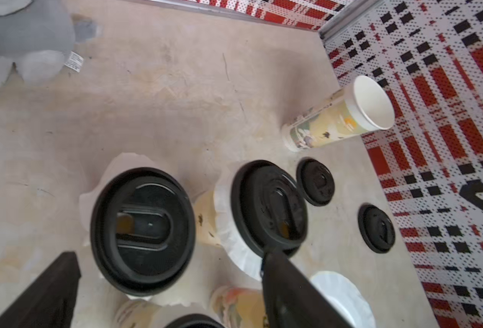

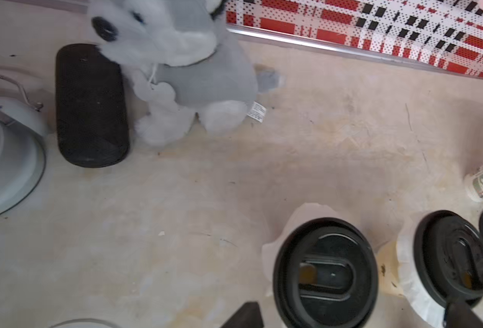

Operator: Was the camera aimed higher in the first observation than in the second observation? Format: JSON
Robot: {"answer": "no"}
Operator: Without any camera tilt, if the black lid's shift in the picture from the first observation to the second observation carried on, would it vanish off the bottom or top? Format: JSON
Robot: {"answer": "bottom"}
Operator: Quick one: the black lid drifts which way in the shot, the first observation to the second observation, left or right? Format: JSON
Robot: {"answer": "right"}
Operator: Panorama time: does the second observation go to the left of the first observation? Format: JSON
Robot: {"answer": "yes"}
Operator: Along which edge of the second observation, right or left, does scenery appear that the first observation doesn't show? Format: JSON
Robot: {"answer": "left"}
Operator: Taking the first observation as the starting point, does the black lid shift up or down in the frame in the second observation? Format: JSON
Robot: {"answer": "down"}
